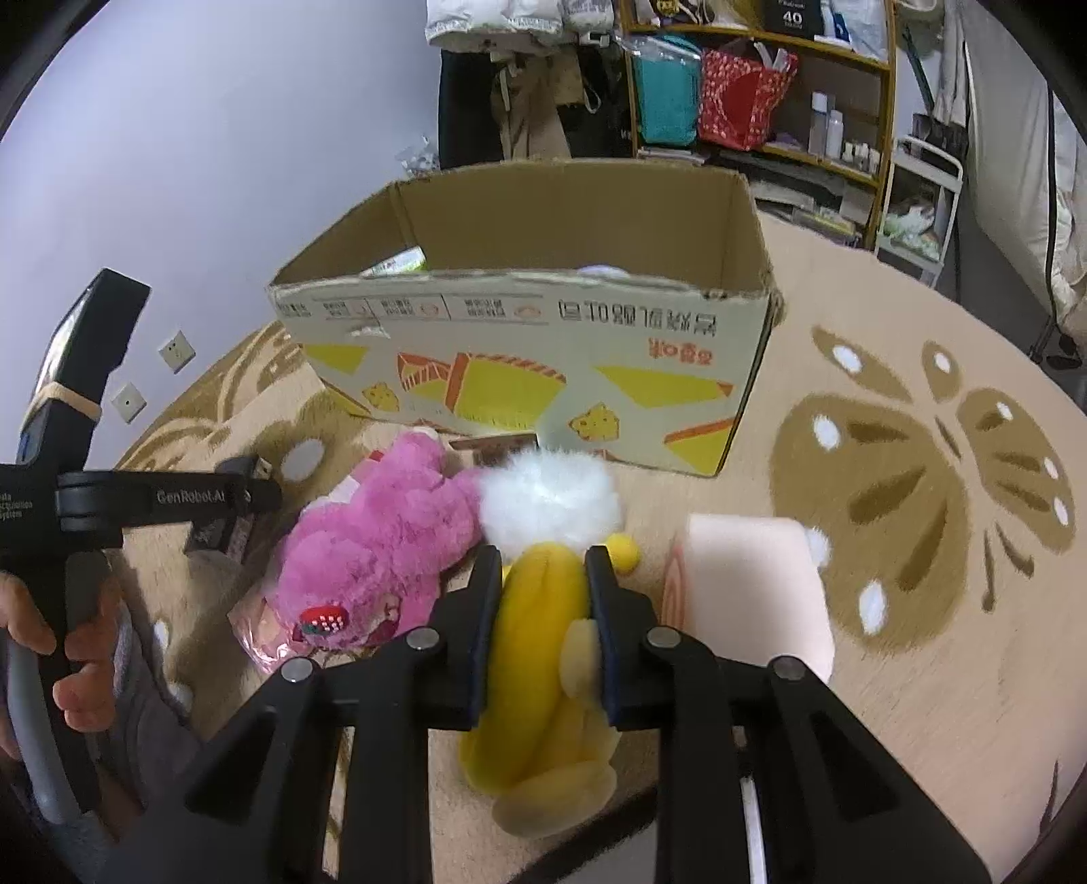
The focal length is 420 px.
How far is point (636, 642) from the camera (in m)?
0.078
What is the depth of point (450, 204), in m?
0.261
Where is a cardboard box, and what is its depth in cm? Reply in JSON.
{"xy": [639, 369], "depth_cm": 15.8}
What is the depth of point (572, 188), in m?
0.230
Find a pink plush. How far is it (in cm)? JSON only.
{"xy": [364, 563], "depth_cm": 14.8}
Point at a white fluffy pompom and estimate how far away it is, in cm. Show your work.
Position in the image: (545, 495)
Edge pixels: (480, 511), (617, 494)
Size in the image = sqrt((617 - 480)^2 + (511 - 494)^2) = 138 px
True size: about 5.9 cm
Distance = focal length * true size / size in the image = 420 * 5.9 / 138 = 18.0 cm
